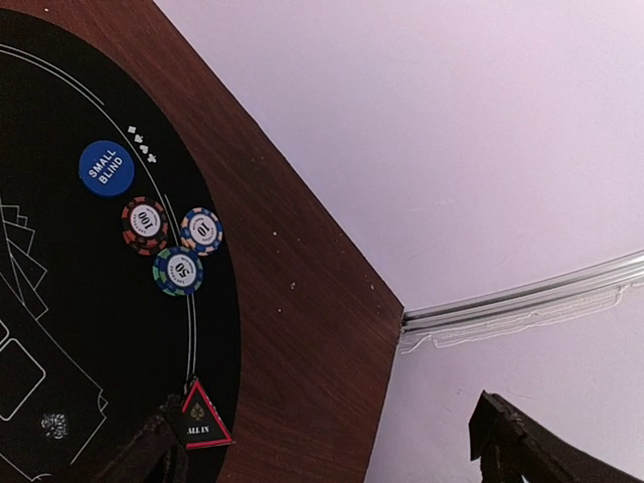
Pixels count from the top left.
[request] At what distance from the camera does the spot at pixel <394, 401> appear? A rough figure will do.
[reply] It's roughly 0.49m from the lens.
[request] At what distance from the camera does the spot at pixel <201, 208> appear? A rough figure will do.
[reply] It's roughly 0.29m from the lens.
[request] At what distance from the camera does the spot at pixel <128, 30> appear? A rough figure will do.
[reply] It's roughly 0.27m from the lens.
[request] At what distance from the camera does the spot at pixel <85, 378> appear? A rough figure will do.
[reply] It's roughly 0.18m from the lens.
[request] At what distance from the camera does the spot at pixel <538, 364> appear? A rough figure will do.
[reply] It's roughly 0.40m from the lens.
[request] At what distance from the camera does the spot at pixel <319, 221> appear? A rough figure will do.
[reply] It's roughly 0.43m from the lens.
